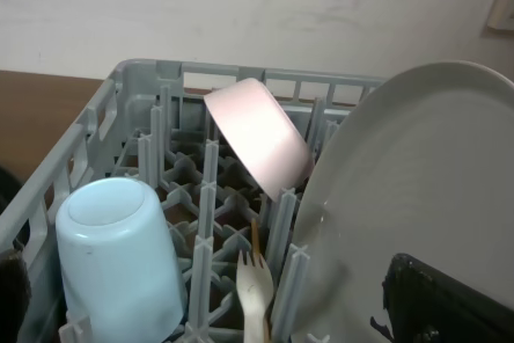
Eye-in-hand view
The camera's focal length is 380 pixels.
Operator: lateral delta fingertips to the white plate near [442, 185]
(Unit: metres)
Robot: Maybe 0.128m to the right.
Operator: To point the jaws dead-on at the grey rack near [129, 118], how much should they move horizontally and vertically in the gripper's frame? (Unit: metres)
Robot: Go 0.090m to the left and 0.092m down.
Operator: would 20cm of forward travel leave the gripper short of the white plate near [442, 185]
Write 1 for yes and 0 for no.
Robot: 0
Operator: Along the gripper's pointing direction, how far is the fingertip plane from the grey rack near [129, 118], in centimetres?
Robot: 32.5cm forward.
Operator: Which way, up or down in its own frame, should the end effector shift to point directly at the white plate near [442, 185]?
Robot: Move down.
